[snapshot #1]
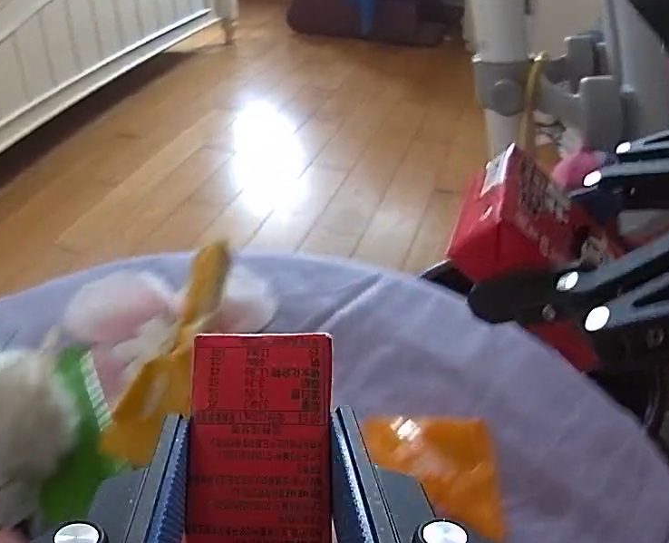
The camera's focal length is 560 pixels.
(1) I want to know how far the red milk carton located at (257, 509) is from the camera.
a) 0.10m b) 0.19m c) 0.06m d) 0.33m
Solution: a) 0.10m
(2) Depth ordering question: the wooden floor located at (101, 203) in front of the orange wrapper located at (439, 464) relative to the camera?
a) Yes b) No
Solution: b) No
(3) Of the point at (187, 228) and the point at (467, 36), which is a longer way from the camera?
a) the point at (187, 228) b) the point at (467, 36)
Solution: b) the point at (467, 36)
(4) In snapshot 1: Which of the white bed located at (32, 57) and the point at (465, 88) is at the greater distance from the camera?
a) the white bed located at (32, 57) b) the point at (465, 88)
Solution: b) the point at (465, 88)
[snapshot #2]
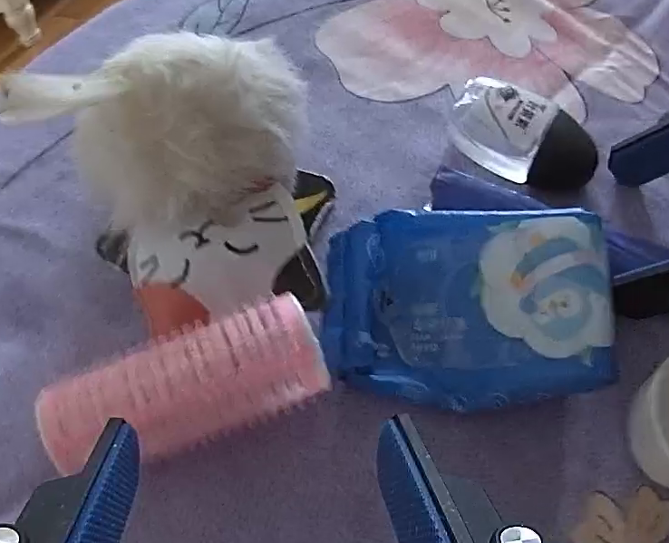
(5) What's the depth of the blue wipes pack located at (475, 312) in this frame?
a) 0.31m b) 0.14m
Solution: b) 0.14m
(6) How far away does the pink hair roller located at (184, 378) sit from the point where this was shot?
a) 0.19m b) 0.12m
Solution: b) 0.12m
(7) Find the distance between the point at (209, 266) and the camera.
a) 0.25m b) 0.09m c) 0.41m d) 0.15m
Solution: d) 0.15m
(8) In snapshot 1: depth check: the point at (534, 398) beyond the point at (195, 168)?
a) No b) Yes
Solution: a) No
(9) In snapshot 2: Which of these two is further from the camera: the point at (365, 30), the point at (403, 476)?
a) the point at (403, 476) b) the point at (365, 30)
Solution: b) the point at (365, 30)
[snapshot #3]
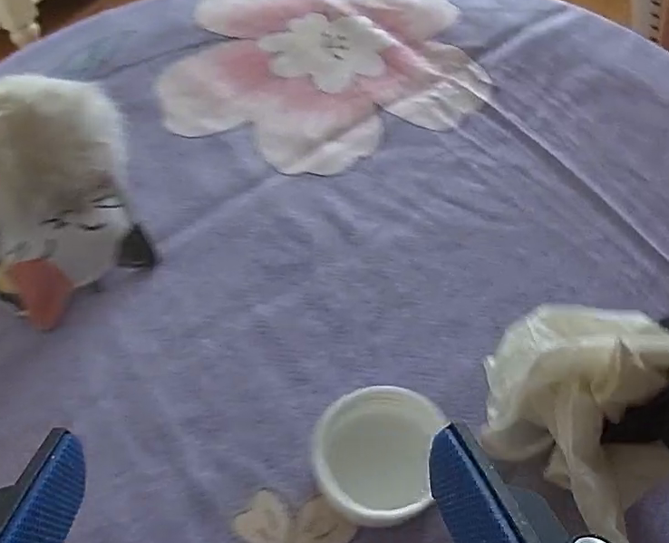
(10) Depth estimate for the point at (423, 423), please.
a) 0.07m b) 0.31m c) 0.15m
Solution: c) 0.15m
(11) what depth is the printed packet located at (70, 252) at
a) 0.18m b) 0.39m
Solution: a) 0.18m
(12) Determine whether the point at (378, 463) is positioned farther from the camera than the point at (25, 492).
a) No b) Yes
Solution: b) Yes
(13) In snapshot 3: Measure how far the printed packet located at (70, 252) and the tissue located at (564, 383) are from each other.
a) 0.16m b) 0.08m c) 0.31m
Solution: a) 0.16m
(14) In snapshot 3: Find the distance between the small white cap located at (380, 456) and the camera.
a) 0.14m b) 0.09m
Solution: a) 0.14m
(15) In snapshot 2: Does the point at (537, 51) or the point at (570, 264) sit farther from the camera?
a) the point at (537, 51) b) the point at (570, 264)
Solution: a) the point at (537, 51)
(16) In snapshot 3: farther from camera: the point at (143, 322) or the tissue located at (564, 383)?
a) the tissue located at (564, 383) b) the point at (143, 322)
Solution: b) the point at (143, 322)
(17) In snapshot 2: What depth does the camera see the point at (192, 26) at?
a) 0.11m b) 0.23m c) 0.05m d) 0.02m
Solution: b) 0.23m
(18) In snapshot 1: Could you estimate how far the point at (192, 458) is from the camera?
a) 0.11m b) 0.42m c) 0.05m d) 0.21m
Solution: a) 0.11m
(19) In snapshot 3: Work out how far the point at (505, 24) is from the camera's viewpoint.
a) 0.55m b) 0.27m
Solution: b) 0.27m
